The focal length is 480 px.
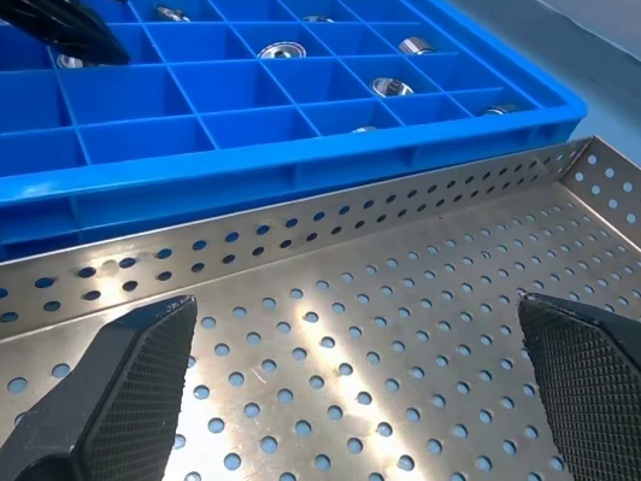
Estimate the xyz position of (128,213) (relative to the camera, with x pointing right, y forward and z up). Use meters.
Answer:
(-0.081, 0.197, 0.011)

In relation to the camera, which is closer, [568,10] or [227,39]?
[227,39]

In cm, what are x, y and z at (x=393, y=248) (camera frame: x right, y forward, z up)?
(4.3, 28.6, -0.5)

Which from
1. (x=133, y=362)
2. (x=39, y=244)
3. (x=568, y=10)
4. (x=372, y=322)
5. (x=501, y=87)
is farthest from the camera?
(x=568, y=10)

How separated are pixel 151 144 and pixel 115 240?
79mm

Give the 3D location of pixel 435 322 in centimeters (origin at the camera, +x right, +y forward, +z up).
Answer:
(6.1, 25.3, -4.4)

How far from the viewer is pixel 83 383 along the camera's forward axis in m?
0.064

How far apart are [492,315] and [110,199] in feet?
0.672

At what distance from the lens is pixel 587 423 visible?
0.078 metres

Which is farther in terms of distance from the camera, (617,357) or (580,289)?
(580,289)

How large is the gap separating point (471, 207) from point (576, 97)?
0.382 feet

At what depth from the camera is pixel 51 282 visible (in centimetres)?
18.3

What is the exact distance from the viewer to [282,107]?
28.0 cm

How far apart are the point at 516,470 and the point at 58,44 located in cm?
30.3

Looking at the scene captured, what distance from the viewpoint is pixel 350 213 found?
0.260 meters

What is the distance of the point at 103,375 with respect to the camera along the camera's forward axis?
65mm

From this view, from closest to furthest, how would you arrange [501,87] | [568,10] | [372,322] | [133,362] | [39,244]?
1. [133,362]
2. [39,244]
3. [372,322]
4. [501,87]
5. [568,10]

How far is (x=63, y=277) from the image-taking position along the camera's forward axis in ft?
0.608

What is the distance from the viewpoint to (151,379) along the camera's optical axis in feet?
0.243

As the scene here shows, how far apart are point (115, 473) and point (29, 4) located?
246 mm

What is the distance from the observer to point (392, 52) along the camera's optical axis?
15.01 inches

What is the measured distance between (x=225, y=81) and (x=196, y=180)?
0.125 metres
